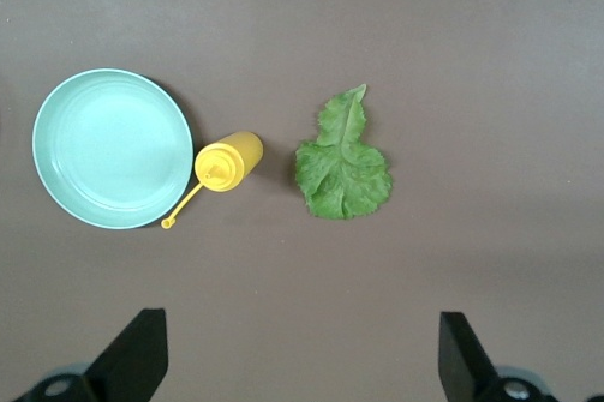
If you cut the picture in two and binned the half with the mint green plate at <112, 136>, which half, left or right, did you bin?
Answer: Left.
Hit the mint green plate at <112, 136> from its right side, as seen in the image: would it move toward the picture's middle?
Answer: No.
